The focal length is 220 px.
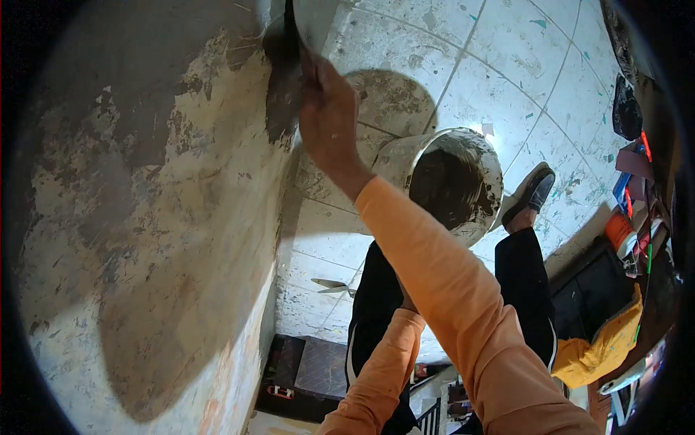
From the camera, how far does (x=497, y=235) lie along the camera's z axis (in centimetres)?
72.0

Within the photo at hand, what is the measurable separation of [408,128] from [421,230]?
41.6 cm

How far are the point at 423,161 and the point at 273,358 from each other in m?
1.95

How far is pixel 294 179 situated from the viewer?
2.240ft

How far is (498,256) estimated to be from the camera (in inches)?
24.34

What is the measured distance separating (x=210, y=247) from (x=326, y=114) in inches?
8.64

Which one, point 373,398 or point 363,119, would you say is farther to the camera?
point 363,119

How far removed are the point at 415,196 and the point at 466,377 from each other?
1.618 feet

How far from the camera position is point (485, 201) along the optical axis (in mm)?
429

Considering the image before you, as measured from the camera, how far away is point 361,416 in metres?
0.25

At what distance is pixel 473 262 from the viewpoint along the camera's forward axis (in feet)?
0.70

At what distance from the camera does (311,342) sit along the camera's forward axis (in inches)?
67.32

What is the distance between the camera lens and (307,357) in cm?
163.5

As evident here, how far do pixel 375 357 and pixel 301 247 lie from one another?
64.2 centimetres

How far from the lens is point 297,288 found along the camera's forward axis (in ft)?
3.86

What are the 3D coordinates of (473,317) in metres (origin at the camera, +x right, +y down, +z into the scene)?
(0.132, 0.101, 0.196)

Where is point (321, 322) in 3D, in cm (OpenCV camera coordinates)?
(-19.0, 68.9, 143.2)

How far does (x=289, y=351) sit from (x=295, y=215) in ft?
4.92

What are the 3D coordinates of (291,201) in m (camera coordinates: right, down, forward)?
(-0.199, -0.072, 0.746)
